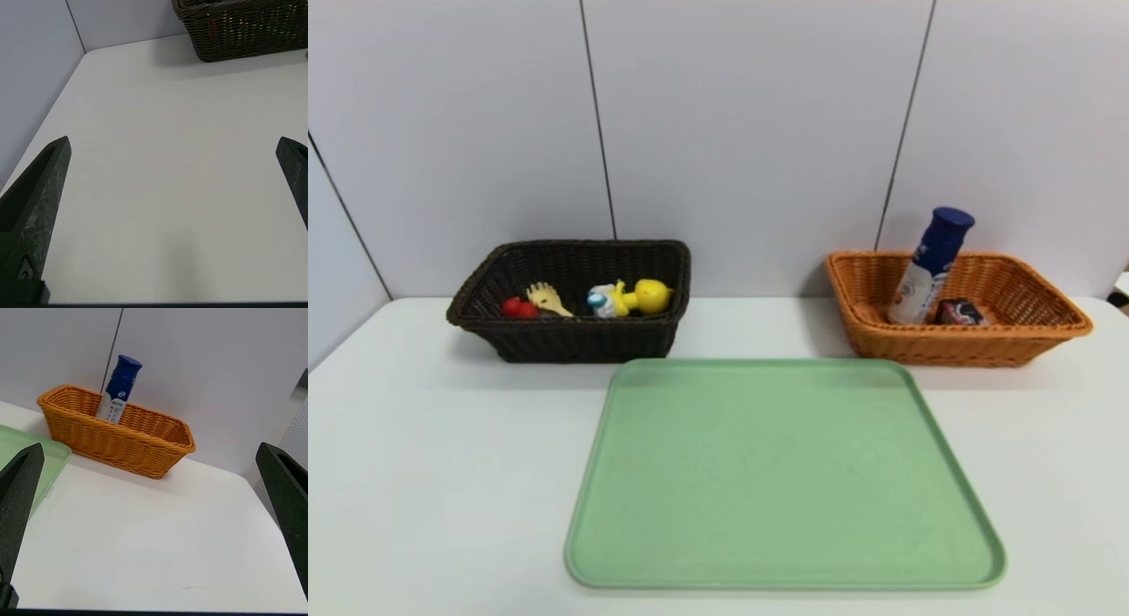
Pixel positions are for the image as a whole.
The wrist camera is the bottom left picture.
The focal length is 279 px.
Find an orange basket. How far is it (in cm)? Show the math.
Location: (122, 440)
Edge pixels: (40, 409), (185, 455)
Apparent size = sqrt((185 - 40)**2 + (455 - 409)**2) = 152 px
True size ~ 25.9 cm
Distance = focal length * true size / apparent size = 279 * 25.9 / 152 = 47.5 cm
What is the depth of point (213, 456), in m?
0.704
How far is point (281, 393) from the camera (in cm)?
62.6
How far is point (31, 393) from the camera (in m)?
0.660
